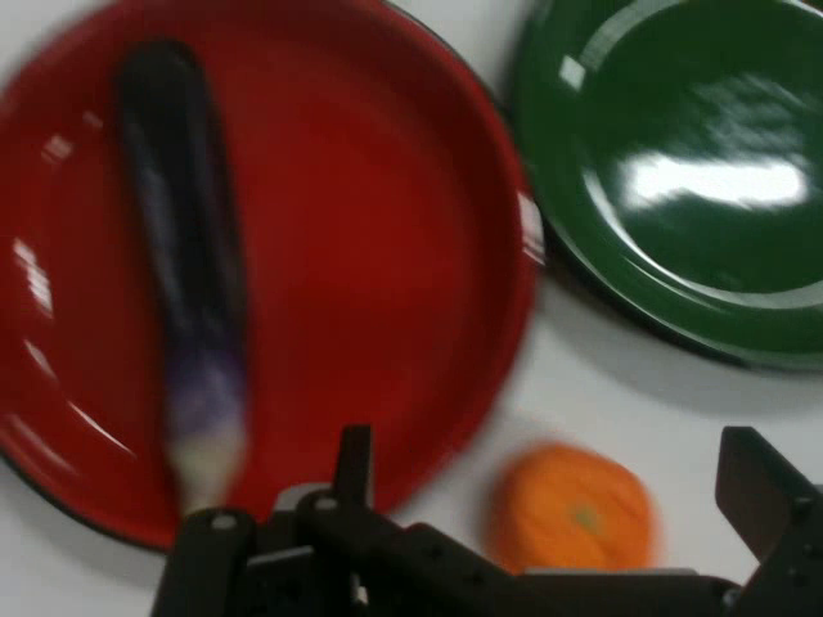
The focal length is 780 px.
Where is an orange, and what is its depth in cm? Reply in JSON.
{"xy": [574, 508], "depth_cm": 28.3}
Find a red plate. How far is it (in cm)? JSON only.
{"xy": [386, 257], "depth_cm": 34.1}
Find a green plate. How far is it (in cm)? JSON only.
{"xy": [682, 167], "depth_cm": 35.2}
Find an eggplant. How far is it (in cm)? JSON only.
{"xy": [187, 283], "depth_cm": 31.2}
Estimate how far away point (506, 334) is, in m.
0.308
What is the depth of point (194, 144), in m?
0.322
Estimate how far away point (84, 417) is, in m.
0.323
